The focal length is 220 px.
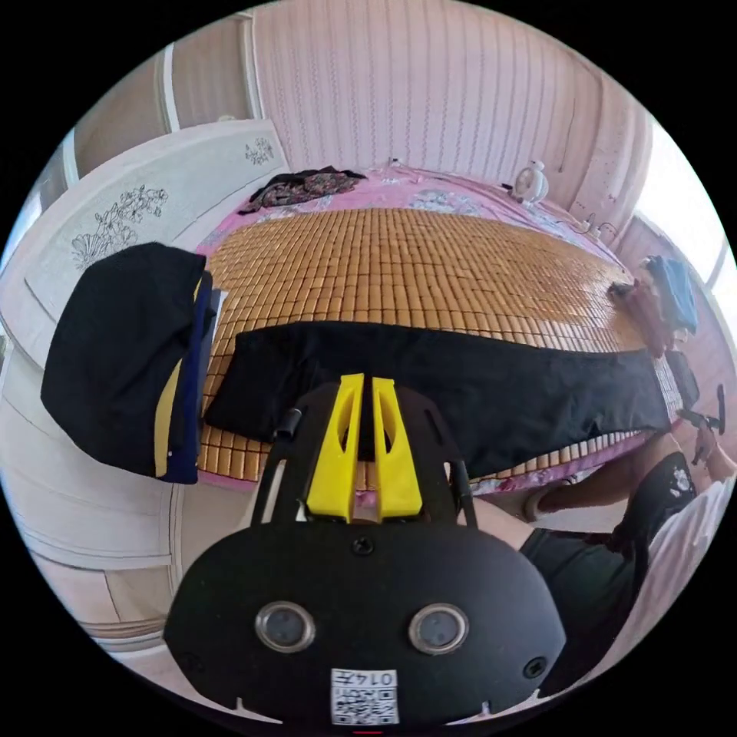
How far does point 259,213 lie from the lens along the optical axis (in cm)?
75.0

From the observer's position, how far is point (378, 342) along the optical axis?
33.8cm

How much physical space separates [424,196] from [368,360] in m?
1.008

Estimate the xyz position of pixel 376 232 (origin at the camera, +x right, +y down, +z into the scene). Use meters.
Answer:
(0.017, -0.426, 0.560)

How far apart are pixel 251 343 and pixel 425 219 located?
693mm

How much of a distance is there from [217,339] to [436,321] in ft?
1.435

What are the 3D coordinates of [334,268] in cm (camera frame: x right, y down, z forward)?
(-8.6, -25.5, 46.8)

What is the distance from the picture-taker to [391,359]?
0.327m

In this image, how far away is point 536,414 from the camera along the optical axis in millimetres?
282

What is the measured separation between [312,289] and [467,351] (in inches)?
13.04

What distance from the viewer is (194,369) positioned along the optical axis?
28.3cm

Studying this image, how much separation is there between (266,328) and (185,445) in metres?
0.241

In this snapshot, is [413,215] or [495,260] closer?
[495,260]

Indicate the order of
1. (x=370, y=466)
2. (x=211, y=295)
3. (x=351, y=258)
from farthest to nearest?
(x=351, y=258)
(x=211, y=295)
(x=370, y=466)

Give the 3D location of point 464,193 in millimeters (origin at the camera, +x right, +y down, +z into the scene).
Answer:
(514, -1005, 866)

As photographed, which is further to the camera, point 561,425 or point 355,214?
point 355,214

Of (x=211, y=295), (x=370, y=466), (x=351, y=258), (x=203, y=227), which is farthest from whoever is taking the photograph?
(x=203, y=227)

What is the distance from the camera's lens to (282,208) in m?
0.751

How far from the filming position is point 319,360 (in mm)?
328

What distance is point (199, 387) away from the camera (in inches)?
11.64

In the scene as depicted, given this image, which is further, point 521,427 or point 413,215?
point 413,215

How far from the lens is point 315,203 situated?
753 mm

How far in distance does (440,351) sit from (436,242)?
399 millimetres
